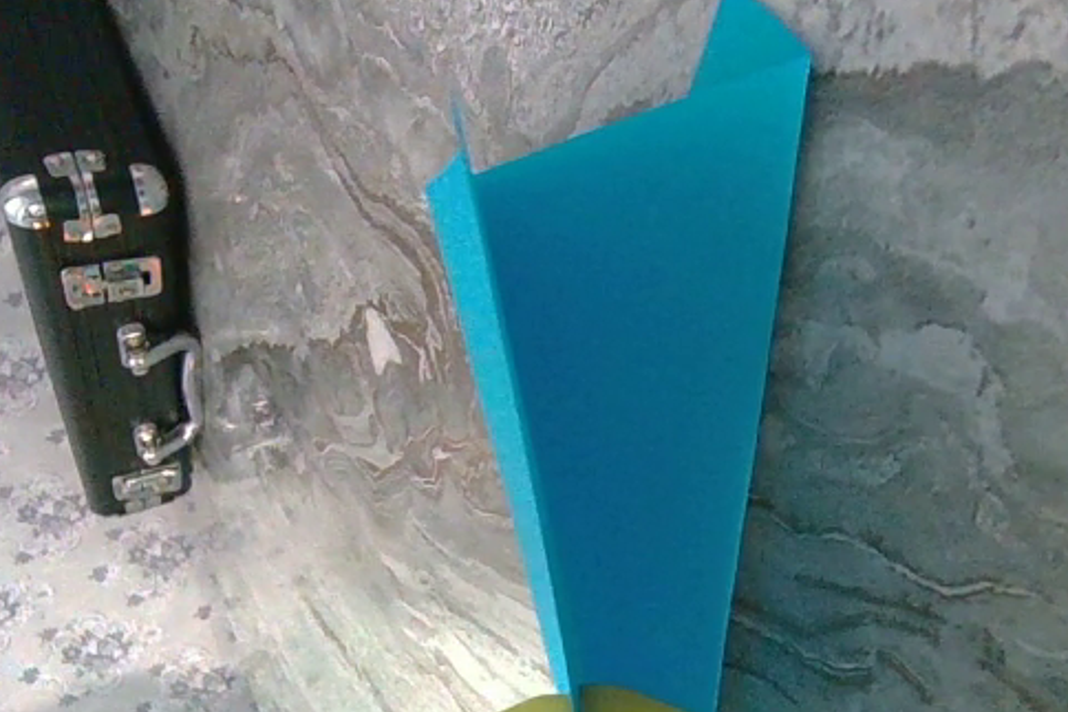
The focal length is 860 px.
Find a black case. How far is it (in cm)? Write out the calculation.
Position in the image: (78, 155)
Edges: (10, 222), (175, 175)
Size in pixels = √((175 − 10)² + (222 − 175)²) = 172 px
Physical size ≈ 6.9 cm
Depth = focal length × physical size ÷ size in pixels = 860 × 6.9 ÷ 172 = 34.5 cm
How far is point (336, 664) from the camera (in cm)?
38.9
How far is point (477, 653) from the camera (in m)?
0.23
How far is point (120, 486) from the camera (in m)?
0.53
